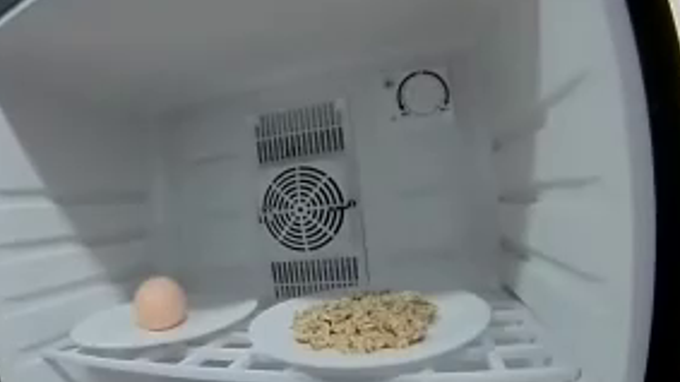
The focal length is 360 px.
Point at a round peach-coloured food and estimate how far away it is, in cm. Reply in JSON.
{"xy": [159, 299], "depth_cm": 26.2}
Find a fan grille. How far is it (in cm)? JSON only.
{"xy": [303, 200], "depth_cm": 34.1}
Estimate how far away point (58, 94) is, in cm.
26.4
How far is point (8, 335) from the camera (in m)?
0.21
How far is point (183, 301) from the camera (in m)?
0.28
